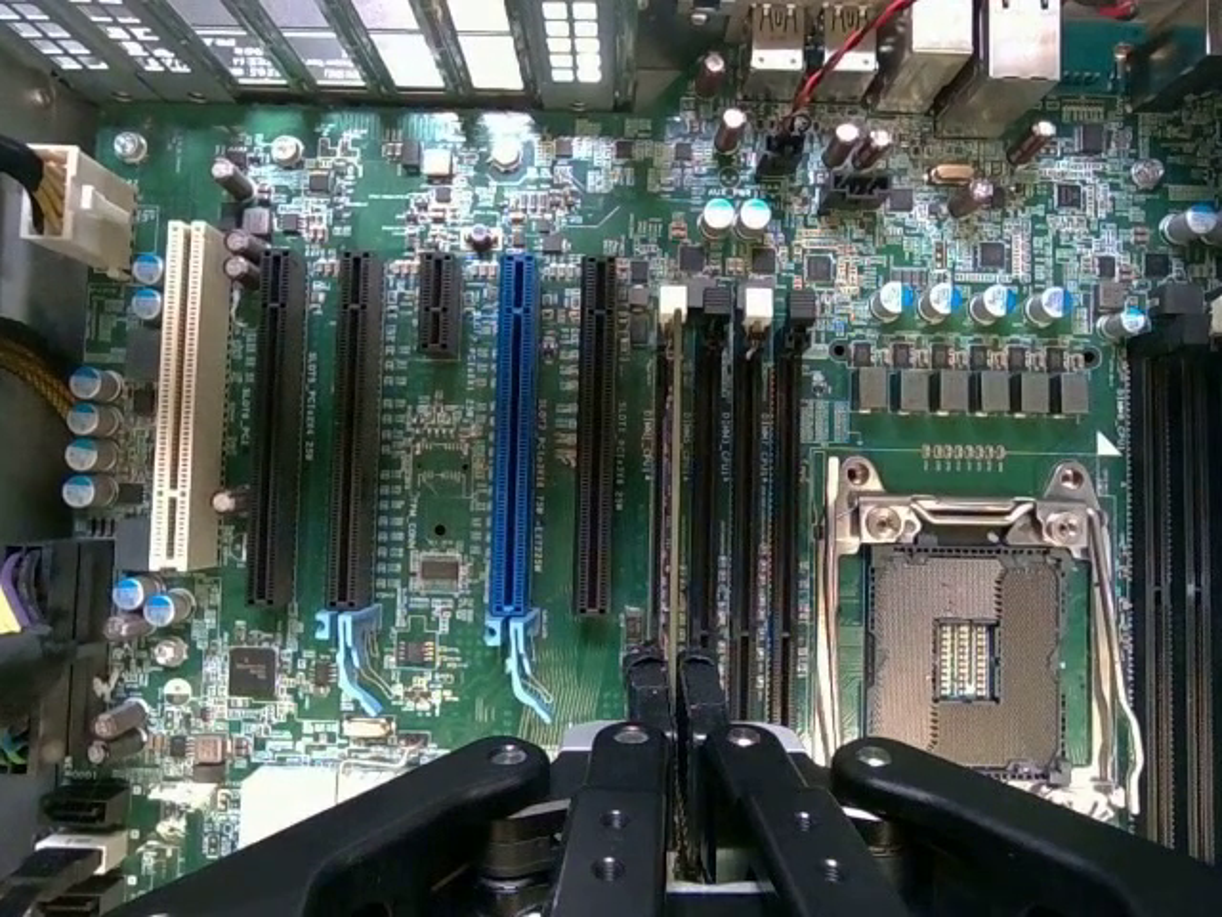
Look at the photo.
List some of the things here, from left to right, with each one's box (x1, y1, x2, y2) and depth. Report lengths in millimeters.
1. white power connector: [21, 143, 136, 279], 182 mm
2. green computer motherboard: [97, 86, 1218, 888], 193 mm

